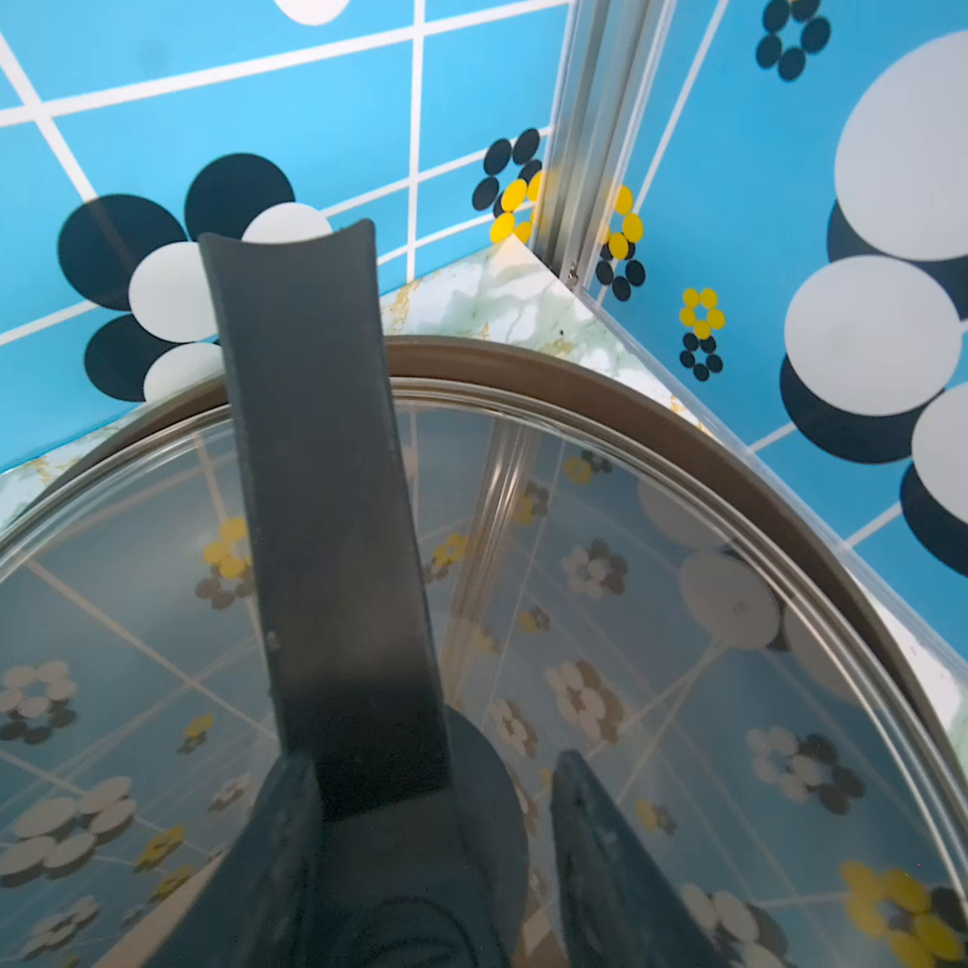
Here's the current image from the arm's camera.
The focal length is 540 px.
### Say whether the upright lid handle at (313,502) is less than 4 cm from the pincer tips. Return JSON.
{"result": false}

